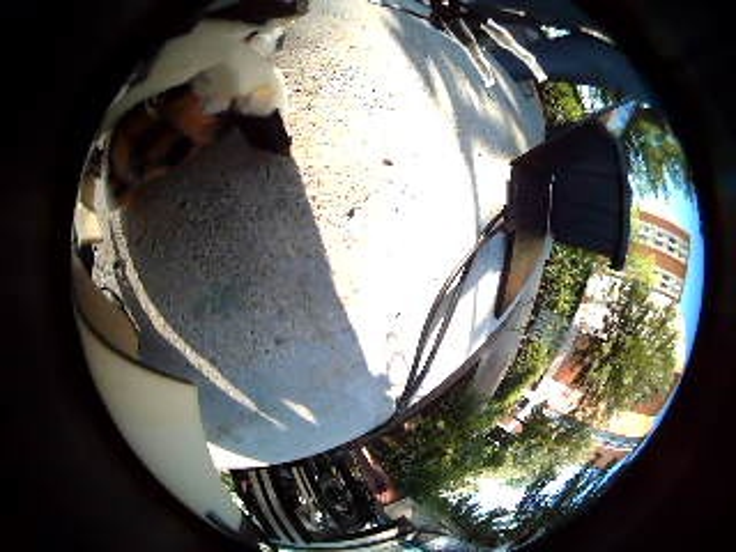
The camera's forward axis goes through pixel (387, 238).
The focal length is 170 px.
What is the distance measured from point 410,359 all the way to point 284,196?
17.3cm

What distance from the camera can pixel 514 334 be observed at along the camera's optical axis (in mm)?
2349

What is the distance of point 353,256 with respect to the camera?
99 millimetres

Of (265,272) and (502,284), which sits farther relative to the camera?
(502,284)

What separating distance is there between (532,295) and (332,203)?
3694 millimetres

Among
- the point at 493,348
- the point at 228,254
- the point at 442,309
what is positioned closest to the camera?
the point at 228,254

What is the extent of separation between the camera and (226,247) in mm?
62

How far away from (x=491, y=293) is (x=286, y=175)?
0.282m

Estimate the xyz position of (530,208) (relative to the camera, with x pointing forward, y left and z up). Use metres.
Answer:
(0.232, -0.249, 0.078)

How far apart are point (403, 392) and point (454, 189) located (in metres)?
0.207

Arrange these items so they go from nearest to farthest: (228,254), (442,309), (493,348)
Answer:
(228,254)
(442,309)
(493,348)

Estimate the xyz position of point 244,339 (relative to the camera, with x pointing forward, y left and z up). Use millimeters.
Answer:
(73, 77, -47)

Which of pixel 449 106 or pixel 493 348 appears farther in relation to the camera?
pixel 493 348

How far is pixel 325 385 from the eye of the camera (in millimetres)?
108

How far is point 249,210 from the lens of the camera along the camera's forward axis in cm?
6.6

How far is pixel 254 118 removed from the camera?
55mm

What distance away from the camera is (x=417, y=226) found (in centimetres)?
12.1

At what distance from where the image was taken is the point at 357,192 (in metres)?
0.093

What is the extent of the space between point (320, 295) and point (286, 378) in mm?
67

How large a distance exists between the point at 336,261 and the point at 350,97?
0.097 m

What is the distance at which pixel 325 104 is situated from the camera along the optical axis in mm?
71

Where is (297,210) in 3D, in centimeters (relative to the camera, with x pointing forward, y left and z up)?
(7.8, 4.2, 2.1)

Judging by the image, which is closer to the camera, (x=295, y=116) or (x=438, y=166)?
(x=295, y=116)
